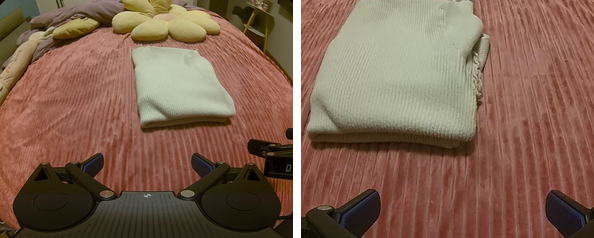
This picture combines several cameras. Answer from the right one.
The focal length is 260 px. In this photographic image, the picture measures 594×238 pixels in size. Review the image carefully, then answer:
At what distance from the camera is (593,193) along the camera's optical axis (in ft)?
0.741

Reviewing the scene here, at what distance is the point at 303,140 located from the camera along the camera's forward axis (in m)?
0.300

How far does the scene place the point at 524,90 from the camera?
0.317 m

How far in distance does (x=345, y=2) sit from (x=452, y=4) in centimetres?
25.4

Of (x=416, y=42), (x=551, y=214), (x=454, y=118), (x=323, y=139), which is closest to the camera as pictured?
(x=551, y=214)

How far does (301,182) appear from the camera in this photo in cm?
26.7

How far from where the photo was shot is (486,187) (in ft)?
0.819

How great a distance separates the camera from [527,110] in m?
0.298

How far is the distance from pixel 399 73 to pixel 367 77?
3.7 cm

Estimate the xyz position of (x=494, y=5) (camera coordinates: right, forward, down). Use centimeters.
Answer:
(7.8, 42.1, -19.5)

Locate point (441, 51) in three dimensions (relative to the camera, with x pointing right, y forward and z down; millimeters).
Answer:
(-8, 308, -80)

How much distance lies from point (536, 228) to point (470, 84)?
0.160 m

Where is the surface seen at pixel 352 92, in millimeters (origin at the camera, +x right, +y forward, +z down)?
(-103, 277, -30)

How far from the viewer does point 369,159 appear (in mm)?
278

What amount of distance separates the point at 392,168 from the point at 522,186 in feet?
0.435

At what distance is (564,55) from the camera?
1.099 feet

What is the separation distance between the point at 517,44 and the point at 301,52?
370mm

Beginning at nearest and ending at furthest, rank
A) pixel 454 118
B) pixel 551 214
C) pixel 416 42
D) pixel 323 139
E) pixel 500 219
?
pixel 551 214, pixel 500 219, pixel 454 118, pixel 323 139, pixel 416 42

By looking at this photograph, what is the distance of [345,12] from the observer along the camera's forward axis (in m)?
0.470

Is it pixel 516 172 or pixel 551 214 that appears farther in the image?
pixel 516 172

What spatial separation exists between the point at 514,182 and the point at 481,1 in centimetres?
32.7

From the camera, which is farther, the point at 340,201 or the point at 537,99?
the point at 537,99

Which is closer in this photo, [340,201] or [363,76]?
[340,201]
